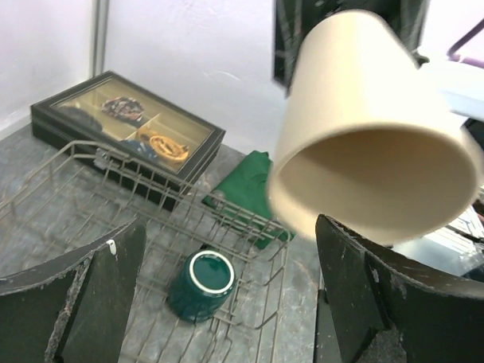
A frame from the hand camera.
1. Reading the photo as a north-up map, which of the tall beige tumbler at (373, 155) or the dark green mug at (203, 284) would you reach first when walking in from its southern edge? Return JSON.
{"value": "the dark green mug"}
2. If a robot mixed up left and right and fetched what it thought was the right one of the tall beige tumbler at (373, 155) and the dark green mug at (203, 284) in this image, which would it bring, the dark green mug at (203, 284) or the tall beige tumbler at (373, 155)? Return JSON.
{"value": "the dark green mug"}
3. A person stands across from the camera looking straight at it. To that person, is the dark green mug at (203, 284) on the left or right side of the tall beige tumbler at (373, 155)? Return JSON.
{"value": "right"}
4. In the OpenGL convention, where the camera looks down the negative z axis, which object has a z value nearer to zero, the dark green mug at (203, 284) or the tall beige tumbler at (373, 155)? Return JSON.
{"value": "the tall beige tumbler"}
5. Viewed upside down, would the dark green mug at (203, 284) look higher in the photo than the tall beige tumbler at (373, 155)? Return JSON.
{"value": "yes"}
